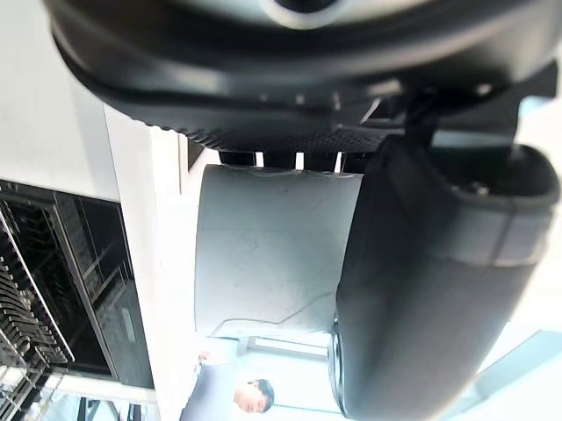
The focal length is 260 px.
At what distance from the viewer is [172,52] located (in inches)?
1.62

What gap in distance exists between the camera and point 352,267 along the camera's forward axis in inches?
2.81

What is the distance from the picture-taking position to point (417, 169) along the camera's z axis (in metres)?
0.04

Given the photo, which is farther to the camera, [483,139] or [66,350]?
[66,350]

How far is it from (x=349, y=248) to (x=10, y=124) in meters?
0.41

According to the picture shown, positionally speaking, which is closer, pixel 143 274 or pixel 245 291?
pixel 245 291

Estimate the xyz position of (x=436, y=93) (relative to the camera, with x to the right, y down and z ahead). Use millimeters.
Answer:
(25, -23, 46)

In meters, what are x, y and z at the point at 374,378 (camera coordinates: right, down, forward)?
(0.020, 0.038, 0.064)

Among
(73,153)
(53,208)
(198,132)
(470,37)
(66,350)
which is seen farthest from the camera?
(66,350)

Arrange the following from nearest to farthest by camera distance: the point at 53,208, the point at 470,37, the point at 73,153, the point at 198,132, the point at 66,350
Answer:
1. the point at 470,37
2. the point at 198,132
3. the point at 73,153
4. the point at 53,208
5. the point at 66,350

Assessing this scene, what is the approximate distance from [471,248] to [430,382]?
0.124ft

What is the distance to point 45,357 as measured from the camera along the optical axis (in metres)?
0.63

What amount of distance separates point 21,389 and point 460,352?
2.891 ft

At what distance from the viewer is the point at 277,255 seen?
9.3 cm

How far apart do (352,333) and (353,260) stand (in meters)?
0.02

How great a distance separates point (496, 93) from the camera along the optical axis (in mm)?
44

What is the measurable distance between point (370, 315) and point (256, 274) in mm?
44

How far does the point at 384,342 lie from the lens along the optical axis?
0.06 metres

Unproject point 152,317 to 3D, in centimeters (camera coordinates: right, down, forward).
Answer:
(-24.4, 16.1, 45.5)

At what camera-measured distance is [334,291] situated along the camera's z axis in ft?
0.30

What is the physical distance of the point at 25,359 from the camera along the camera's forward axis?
1.957 feet
